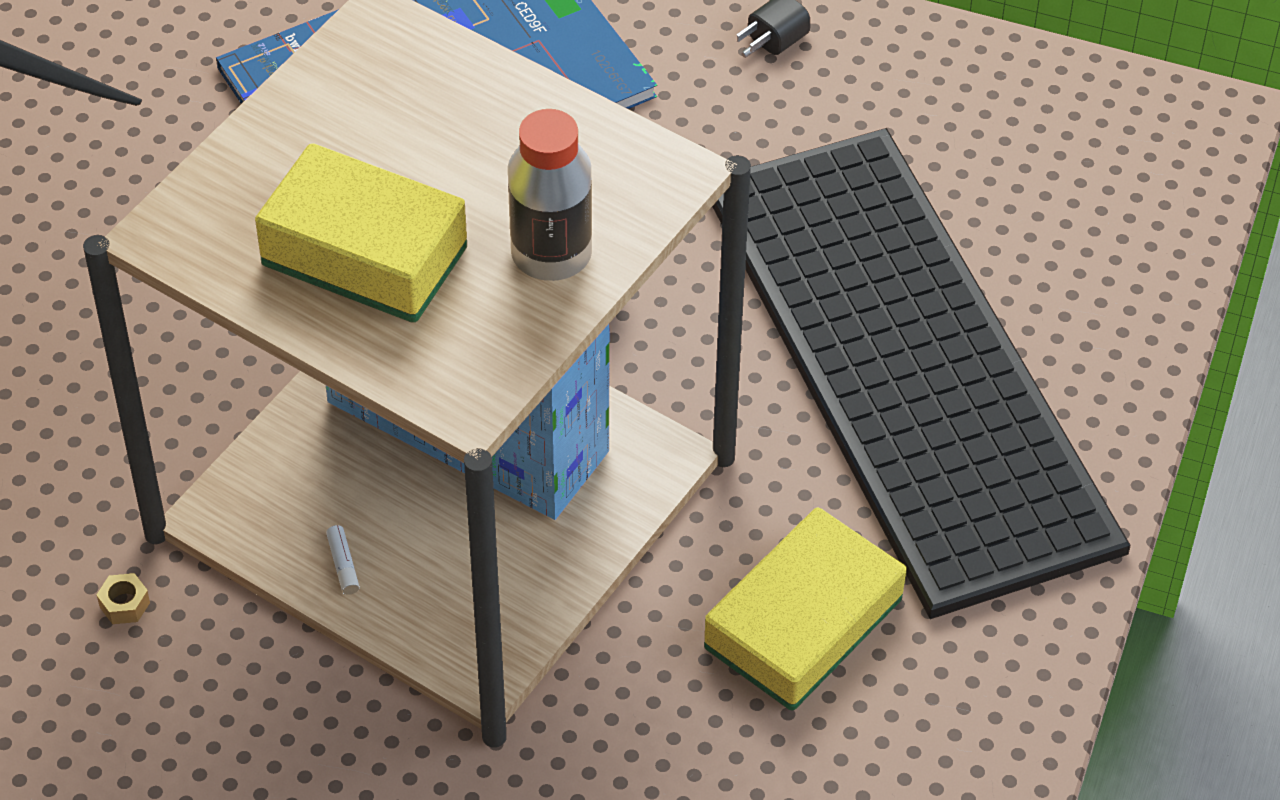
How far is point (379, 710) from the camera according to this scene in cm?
175.9

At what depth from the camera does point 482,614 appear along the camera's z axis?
1.636 m

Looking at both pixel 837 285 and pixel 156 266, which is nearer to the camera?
pixel 156 266

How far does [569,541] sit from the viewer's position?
5.968ft

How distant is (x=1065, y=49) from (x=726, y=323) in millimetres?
449

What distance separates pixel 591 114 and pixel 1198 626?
1.279 metres

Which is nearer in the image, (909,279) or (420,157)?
(420,157)

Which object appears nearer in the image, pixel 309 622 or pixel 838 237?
pixel 309 622

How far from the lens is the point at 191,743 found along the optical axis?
1745 mm

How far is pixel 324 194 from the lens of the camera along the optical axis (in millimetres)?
1591

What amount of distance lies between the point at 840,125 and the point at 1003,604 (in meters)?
0.390

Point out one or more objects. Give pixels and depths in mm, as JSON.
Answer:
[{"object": "keyboard", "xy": [919, 378], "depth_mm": 1887}, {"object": "bottle", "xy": [550, 197], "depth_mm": 1555}]

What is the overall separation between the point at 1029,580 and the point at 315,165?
19.82 inches

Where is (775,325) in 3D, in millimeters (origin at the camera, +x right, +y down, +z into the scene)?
(85, -47, 1929)

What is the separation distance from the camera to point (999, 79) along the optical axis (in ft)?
6.771

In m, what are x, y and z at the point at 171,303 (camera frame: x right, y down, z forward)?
(-0.297, -0.061, 1.941)

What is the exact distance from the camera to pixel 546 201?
155.6 cm

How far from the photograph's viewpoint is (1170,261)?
1.968 m
